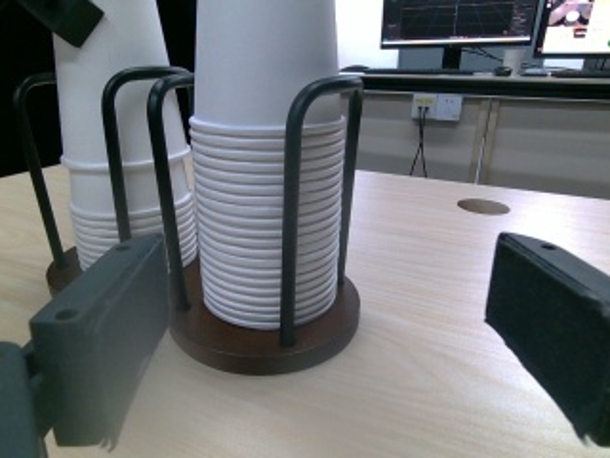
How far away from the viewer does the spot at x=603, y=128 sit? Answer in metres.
1.348 m.
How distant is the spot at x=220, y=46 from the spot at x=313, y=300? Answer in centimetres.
They're about 12.4 cm apart.
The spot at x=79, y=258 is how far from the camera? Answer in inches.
10.7 in from the camera.
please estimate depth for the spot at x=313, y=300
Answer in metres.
Somewhere near 0.209 m.
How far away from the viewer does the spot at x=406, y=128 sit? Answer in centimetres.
Estimated at 159.9 cm.
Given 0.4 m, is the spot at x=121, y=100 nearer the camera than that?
Yes
